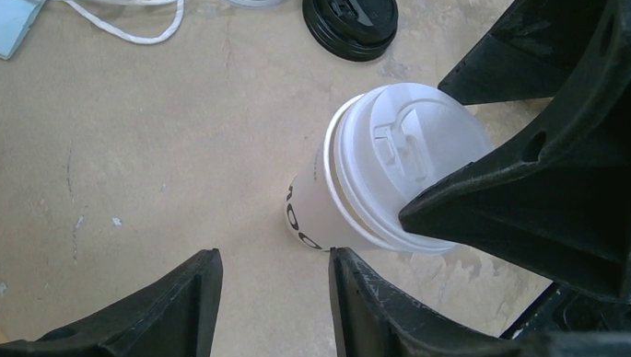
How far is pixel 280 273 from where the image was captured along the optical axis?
0.282 metres

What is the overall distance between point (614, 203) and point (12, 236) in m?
0.291

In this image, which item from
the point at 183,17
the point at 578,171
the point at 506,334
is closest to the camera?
the point at 578,171

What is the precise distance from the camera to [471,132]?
20.7 cm

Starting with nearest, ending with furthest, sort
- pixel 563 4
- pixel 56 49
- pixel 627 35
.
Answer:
1. pixel 627 35
2. pixel 563 4
3. pixel 56 49

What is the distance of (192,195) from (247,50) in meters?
0.131

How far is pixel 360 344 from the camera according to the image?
0.095 meters

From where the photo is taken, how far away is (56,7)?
27.5cm

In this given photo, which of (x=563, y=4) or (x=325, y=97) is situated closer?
(x=563, y=4)

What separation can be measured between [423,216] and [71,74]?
0.828 feet

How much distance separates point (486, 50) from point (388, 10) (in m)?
0.202

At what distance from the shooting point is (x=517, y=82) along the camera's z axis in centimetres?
19.4

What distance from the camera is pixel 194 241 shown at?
0.265 metres

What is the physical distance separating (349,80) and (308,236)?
0.160 meters

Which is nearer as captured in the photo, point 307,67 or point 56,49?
point 56,49

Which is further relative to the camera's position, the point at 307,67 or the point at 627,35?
the point at 307,67

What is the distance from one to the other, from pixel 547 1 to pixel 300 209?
0.520ft

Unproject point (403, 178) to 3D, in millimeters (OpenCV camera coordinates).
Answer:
(39, 0, 179)

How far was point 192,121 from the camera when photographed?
0.948 feet

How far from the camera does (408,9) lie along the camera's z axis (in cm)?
40.7

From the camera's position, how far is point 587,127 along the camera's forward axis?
87 millimetres

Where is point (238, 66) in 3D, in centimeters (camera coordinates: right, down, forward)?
(-6.2, -8.9, 31.6)

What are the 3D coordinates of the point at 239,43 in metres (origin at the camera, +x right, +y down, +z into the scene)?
(-0.062, -0.110, 0.323)
